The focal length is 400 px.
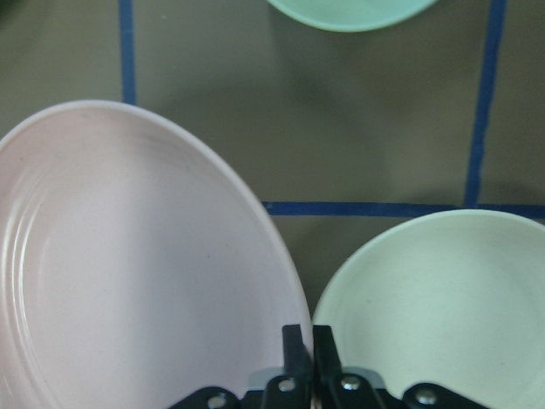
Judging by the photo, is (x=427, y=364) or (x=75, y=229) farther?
(x=427, y=364)

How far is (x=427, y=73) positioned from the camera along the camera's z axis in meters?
0.266

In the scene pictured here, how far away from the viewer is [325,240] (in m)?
0.286

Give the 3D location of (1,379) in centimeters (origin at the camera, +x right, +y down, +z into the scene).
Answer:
(-14.2, 9.2, 21.1)

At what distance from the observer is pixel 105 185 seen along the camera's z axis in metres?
0.187

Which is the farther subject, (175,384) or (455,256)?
(455,256)

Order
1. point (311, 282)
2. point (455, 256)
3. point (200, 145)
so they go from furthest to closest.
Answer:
point (311, 282) > point (455, 256) > point (200, 145)

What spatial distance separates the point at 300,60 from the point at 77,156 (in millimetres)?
157

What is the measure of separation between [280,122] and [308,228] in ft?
0.250

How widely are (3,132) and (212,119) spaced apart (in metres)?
0.151

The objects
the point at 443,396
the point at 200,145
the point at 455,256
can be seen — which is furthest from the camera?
the point at 455,256

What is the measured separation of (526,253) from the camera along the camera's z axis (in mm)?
261

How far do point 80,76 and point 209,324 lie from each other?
0.200 metres

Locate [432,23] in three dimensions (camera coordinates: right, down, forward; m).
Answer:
(0.104, -0.118, 0.261)

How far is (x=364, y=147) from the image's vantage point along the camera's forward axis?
0.276 meters

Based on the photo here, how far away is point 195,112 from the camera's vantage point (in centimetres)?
27.9

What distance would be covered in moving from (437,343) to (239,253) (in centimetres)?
18.1

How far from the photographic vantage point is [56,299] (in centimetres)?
21.1

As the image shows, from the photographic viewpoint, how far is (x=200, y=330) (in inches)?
7.47

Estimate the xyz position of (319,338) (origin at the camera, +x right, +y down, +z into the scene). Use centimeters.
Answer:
(1.7, 4.9, 14.6)

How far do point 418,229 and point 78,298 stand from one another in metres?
0.204

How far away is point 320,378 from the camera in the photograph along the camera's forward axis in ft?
0.409
